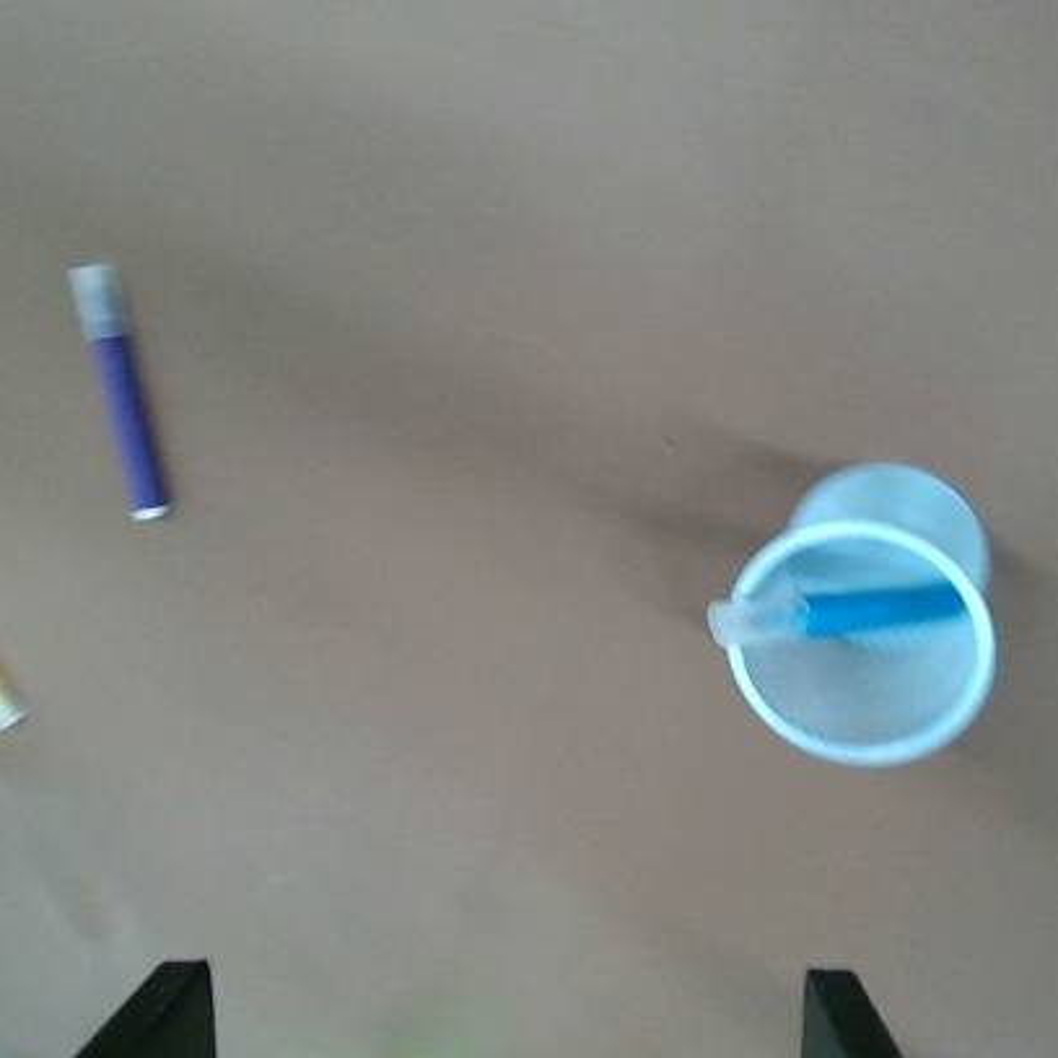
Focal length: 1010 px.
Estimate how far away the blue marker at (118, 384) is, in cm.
51.5
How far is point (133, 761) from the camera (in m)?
0.652
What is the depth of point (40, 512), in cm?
59.6
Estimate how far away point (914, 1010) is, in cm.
51.1
